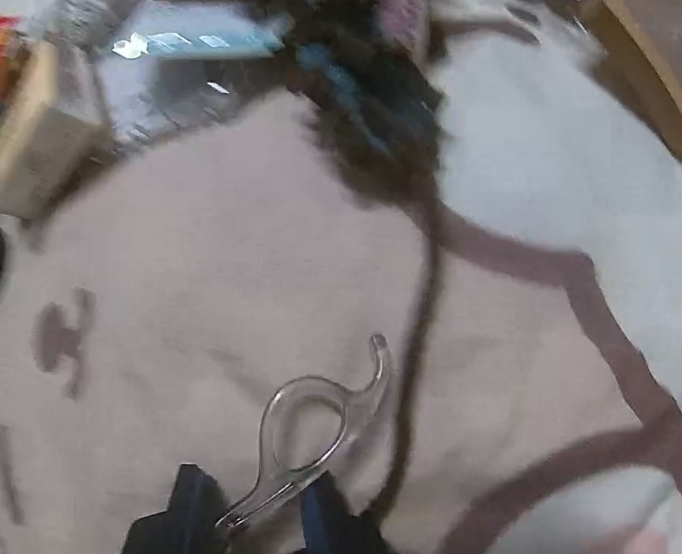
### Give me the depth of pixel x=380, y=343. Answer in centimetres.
It's about 12.5 centimetres away.

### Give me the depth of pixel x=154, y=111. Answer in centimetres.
It's about 16.8 centimetres away.

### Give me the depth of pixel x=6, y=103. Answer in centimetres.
It's about 16.3 centimetres away.

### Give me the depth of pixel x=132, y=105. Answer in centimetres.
It's about 17.3 centimetres away.

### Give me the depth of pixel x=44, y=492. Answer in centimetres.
It's about 12.4 centimetres away.

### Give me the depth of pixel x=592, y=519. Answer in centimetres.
It's about 9.9 centimetres away.

